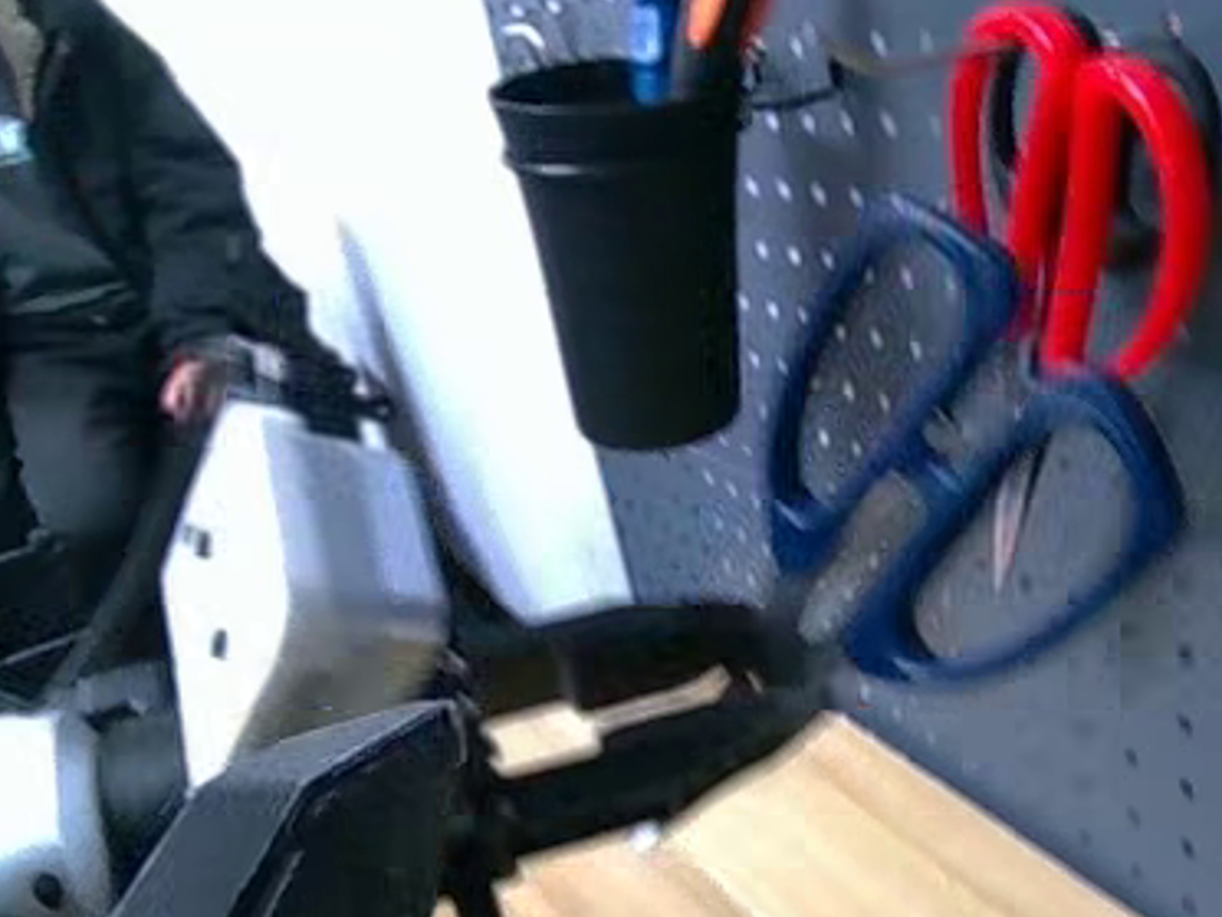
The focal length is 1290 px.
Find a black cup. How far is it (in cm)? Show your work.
Position in the image: (625, 182)
Opposite edges: (540, 254), (734, 254)
Size in pixels = 734 - 540 = 194 px
Physical size ≈ 6.5 cm
Distance = focal length · physical size / size in pixels = 1290 · 6.5 / 194 = 43.2 cm
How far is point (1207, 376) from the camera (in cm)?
33.4
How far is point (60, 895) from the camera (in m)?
0.228
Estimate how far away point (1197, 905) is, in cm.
43.2
